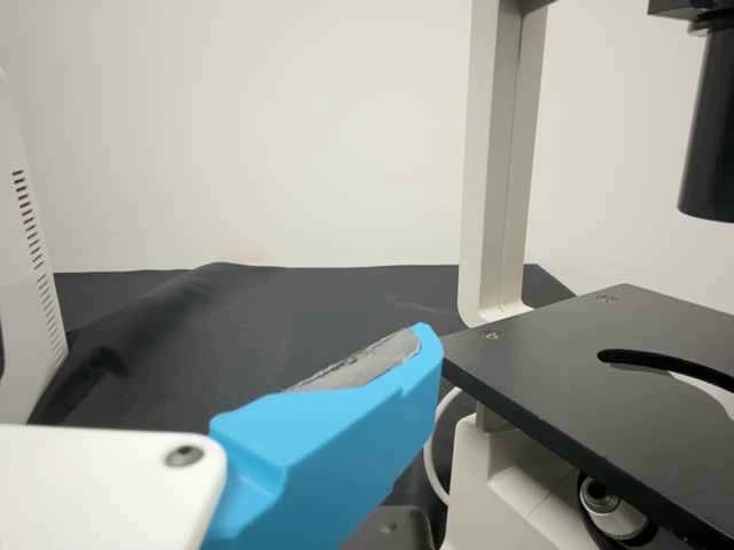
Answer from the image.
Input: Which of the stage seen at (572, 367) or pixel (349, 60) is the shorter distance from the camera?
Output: The stage seen at (572, 367)
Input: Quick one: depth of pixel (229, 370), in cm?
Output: Around 60.9 cm
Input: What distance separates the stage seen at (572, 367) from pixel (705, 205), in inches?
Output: Around 3.6 in
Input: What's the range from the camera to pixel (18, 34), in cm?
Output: Around 90.3 cm
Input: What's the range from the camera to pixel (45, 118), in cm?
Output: Around 95.2 cm
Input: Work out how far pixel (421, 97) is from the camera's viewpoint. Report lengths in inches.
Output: Around 35.5 in
